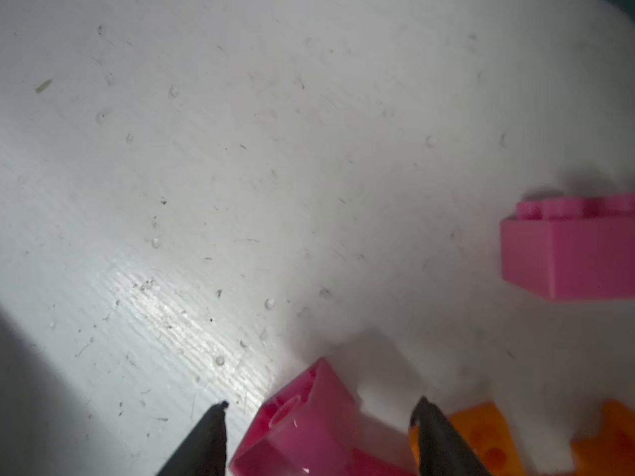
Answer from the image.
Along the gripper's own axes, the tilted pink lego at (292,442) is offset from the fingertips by 0.3 inches to the left, 0.2 inches down and 0.1 inches back.
